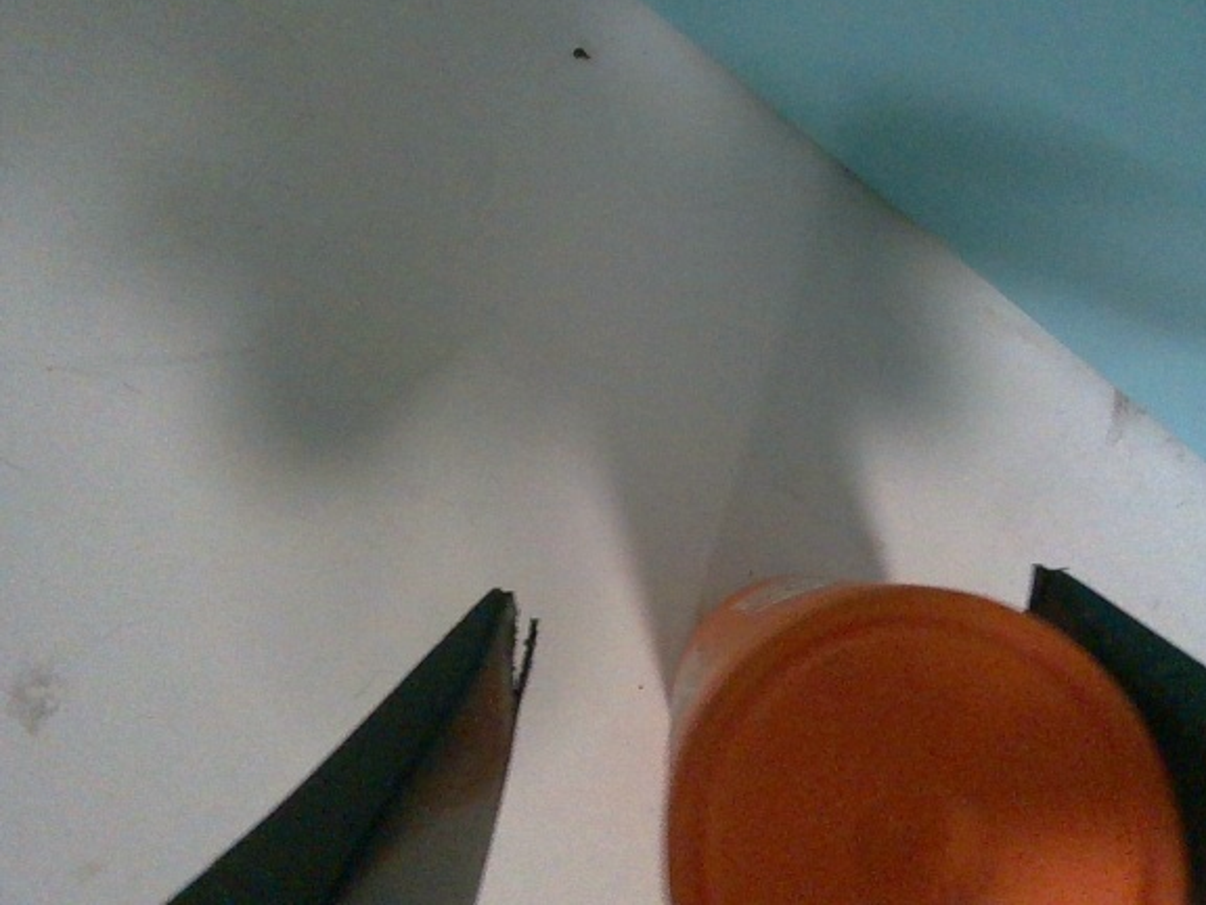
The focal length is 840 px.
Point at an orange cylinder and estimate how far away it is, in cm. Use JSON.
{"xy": [922, 759], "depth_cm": 7.3}
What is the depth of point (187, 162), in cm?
15.7
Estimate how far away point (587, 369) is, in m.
0.154
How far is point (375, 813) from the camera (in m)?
0.065
